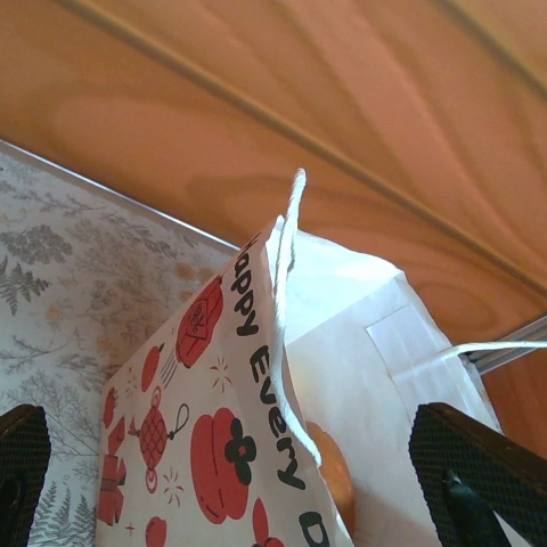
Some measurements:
the bag at (x=211, y=458) depth from viewpoint ... 23.1 cm
end effector lateral offset to the bag at (x=211, y=458) ... 0.9 cm to the left
